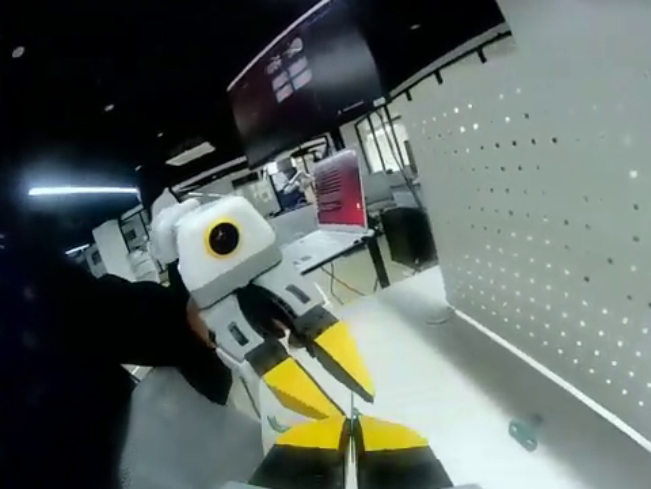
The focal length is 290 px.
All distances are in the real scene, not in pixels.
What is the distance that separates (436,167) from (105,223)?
6449mm

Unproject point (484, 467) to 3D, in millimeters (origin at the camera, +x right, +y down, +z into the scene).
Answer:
(157, 218, 187)

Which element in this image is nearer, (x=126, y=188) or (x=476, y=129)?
(x=476, y=129)

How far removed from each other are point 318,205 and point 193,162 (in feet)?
18.403

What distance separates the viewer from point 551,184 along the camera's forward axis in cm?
20.4

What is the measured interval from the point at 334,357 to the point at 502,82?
0.947ft

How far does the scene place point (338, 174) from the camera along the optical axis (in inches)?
33.98

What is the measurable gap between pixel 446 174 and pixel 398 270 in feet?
7.960

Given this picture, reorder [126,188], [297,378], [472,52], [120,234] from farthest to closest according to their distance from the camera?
[120,234], [126,188], [472,52], [297,378]

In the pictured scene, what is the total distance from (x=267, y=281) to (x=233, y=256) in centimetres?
3.3

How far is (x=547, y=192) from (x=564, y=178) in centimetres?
2.8

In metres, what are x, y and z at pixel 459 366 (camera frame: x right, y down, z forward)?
(0.189, 0.169, 0.349)

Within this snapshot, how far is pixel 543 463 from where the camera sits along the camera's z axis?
155 mm

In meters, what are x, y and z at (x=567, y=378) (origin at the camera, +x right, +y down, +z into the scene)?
(0.285, 0.148, 0.220)

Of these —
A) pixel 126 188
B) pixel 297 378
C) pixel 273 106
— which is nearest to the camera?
pixel 297 378

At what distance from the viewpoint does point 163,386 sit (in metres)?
0.301

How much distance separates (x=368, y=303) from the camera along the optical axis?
644 mm

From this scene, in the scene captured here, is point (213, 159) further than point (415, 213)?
Yes

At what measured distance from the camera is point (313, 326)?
16.8 centimetres

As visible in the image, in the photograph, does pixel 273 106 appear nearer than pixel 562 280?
No

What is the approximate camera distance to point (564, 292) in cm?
21.7

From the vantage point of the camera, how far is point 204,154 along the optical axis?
5.248 m

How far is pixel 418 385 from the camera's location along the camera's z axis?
1.134 ft
